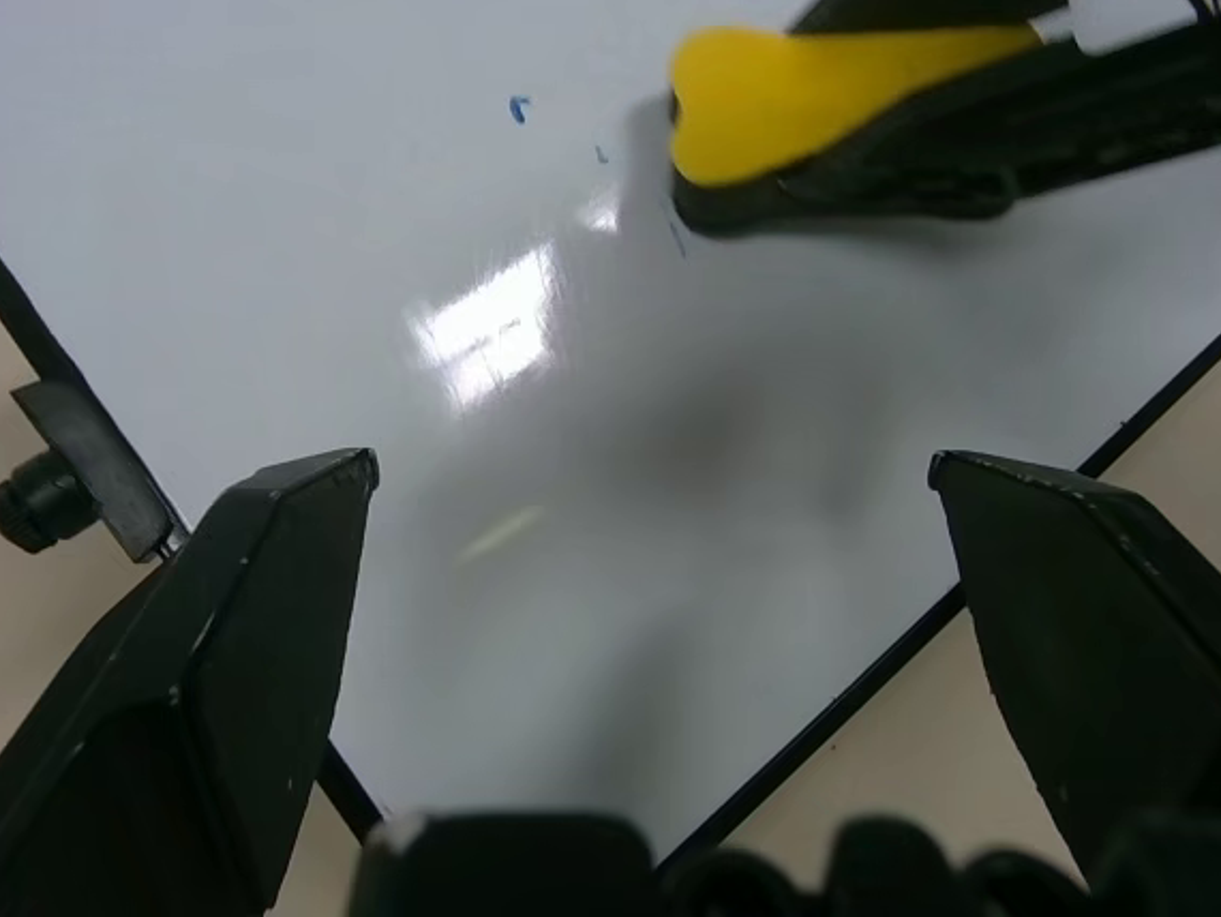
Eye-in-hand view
[request] Should a planner that only sees the left half of the picture be able to grasp the whiteboard at (230, 133)?
[reply] yes
[request] Which side of the whiteboard at (230, 133) do I nudge, left or right, so it ends up farther from the middle of the image?
[reply] right
